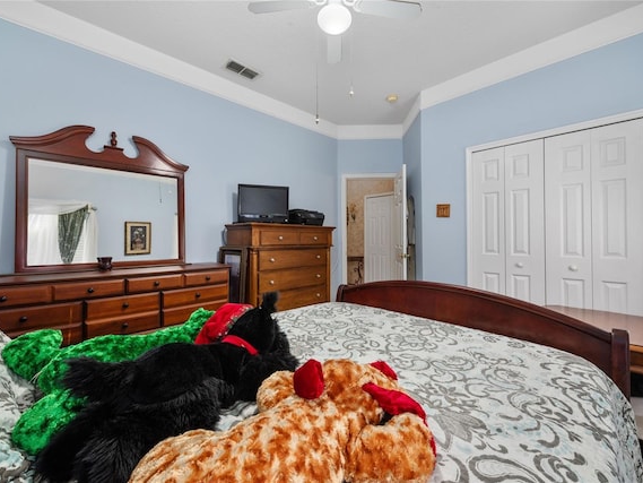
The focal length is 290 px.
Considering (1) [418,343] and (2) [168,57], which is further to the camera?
(2) [168,57]

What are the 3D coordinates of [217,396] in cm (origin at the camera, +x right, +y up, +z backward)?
(-26, -38, -71)

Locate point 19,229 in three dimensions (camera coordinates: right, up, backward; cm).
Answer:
(-207, 9, -201)

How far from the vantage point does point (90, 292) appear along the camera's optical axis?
1935 mm

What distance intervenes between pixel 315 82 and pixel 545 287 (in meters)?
3.00

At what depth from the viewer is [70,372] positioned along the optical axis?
614 millimetres

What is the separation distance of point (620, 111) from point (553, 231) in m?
0.98

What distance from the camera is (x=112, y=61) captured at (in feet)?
7.94

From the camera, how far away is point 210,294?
8.35 feet

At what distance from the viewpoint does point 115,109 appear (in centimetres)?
244

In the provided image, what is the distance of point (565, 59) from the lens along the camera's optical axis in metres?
2.36

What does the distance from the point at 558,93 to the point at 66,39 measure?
3974mm

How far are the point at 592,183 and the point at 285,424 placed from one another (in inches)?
116

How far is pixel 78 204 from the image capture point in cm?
226

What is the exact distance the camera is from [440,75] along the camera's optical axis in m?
2.94

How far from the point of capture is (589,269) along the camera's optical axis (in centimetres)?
227

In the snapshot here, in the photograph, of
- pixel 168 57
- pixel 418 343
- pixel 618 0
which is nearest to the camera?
pixel 418 343

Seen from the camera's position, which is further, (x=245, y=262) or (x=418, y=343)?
(x=245, y=262)

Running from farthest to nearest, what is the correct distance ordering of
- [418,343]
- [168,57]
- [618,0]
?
1. [168,57]
2. [618,0]
3. [418,343]

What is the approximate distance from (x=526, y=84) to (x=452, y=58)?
27.9 inches

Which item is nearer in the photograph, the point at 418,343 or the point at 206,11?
the point at 418,343

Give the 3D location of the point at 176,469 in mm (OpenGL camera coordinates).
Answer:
(-224, -354, -450)

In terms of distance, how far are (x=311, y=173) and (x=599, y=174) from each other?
296 cm
